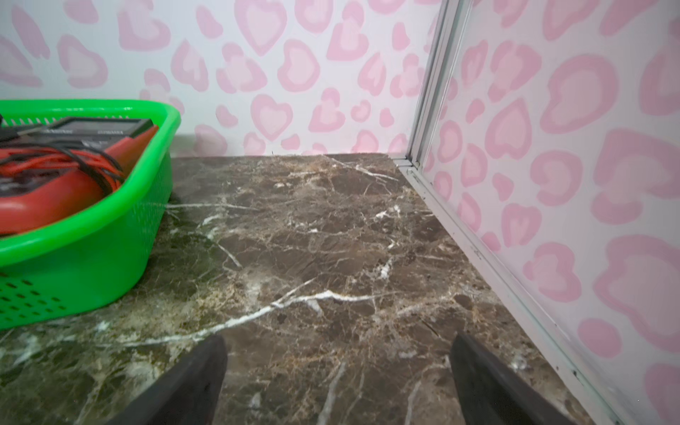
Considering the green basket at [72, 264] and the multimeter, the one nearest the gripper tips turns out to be the green basket.
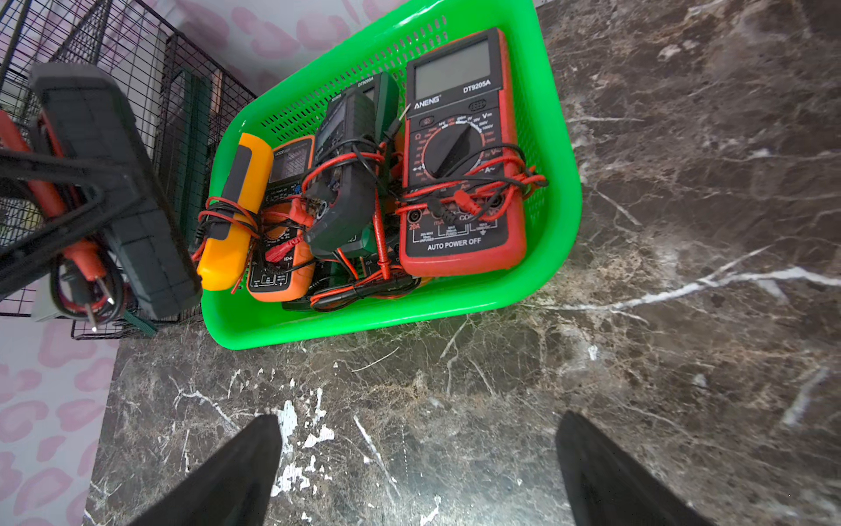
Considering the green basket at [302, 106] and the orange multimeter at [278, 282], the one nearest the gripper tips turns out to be the orange multimeter.
